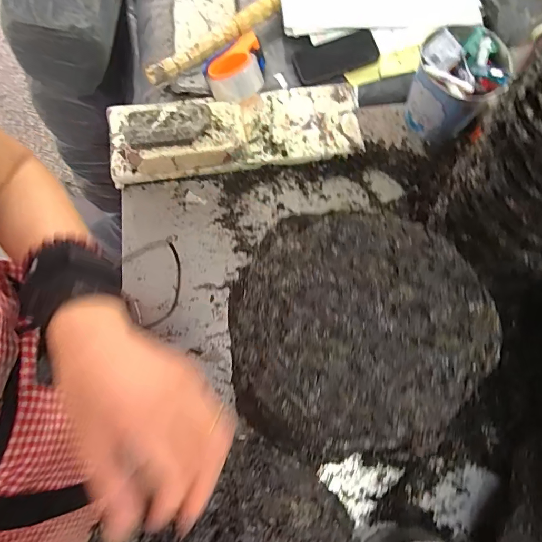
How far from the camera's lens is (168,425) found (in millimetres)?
227

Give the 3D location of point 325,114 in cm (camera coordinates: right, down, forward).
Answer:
(10.5, -30.2, 76.5)

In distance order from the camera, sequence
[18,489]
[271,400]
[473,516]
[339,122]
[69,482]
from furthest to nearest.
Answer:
1. [339,122]
2. [473,516]
3. [69,482]
4. [18,489]
5. [271,400]

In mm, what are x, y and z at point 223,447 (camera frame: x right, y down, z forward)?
(-30, 112, 247)

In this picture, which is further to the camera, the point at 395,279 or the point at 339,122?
the point at 339,122

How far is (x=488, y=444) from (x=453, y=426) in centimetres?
6.4

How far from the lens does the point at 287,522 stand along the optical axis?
287mm

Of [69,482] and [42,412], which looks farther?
[69,482]

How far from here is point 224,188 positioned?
74.8cm

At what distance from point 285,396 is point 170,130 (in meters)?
0.519

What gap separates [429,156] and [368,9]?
508mm

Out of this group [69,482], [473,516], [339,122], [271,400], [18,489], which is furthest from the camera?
[339,122]

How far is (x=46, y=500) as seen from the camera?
41.7cm

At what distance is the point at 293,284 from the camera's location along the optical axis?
14.19 inches

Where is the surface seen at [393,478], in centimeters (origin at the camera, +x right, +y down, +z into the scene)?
(18.6, 31.4, 58.7)

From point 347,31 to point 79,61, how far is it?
574 millimetres

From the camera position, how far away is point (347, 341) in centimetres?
33.4

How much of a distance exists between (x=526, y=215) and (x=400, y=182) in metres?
0.368

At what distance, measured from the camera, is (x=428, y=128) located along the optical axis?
75.8 centimetres

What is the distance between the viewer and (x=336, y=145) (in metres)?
0.748

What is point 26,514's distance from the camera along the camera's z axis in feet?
1.293

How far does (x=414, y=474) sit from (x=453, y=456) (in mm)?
66
